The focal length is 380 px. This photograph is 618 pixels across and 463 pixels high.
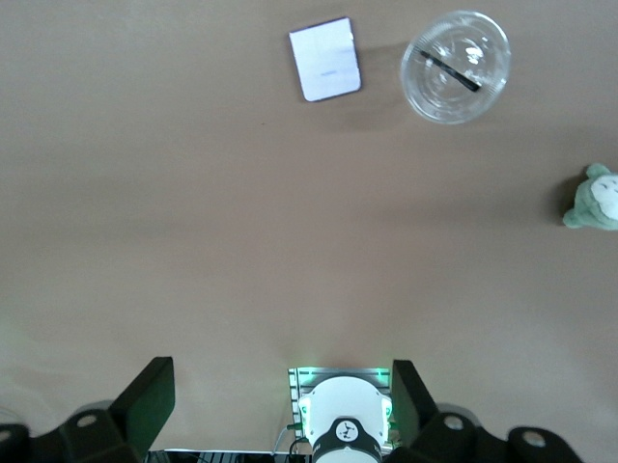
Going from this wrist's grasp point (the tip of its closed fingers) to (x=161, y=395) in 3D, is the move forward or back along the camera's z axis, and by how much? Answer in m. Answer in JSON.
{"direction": "back", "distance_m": 0.025}

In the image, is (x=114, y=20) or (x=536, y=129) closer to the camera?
(x=114, y=20)

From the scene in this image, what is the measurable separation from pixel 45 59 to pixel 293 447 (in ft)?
2.786

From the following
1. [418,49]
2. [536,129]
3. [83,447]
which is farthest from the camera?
[536,129]

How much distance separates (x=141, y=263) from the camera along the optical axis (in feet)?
2.095

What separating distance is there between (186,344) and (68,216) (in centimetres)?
31.0

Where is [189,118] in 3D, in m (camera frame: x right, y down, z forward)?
(-0.171, -0.162, 0.523)

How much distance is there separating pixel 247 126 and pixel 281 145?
0.053 m

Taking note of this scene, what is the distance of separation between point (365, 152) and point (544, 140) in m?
0.245

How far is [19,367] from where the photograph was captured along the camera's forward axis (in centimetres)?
77.0

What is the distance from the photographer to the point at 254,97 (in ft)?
1.664

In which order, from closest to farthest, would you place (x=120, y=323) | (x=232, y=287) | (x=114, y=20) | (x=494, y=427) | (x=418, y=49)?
(x=418, y=49) < (x=114, y=20) < (x=232, y=287) < (x=120, y=323) < (x=494, y=427)

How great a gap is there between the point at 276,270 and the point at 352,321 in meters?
0.169

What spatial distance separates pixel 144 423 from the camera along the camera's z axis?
0.123 m

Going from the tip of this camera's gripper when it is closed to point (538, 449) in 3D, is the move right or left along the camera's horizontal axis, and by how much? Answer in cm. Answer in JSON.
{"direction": "right", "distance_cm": 6.7}

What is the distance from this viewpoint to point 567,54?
0.462m

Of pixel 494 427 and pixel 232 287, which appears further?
pixel 494 427

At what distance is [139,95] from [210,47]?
12.1cm

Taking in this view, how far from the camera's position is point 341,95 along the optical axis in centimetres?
50.0

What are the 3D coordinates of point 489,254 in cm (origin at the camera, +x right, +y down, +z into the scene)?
(28.3, 3.4, 59.4)

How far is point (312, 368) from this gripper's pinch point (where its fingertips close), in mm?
600

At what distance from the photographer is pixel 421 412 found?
11.4 centimetres

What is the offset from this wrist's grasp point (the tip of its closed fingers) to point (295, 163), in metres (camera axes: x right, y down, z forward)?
(-0.012, -0.161, 0.382)

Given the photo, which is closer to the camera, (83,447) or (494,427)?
(83,447)

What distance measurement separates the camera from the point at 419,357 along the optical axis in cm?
69.9

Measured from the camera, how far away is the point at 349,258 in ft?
2.006

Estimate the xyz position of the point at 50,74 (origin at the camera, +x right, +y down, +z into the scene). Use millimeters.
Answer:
(-357, -217, 506)
